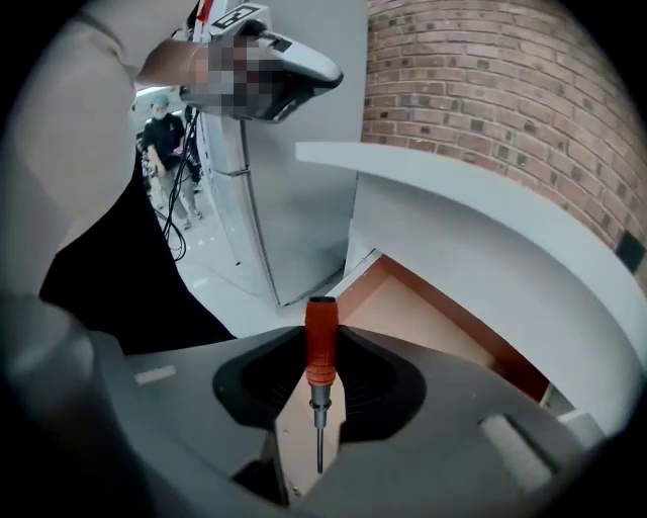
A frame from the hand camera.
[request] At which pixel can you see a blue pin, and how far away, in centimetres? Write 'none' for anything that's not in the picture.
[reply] none
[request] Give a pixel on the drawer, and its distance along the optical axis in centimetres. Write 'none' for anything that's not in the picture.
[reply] x=425, y=314, 21.2 cm
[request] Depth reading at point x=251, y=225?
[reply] 42.0 cm.
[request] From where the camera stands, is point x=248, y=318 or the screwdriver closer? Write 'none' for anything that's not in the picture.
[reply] The screwdriver.
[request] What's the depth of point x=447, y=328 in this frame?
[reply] 19.0 cm.
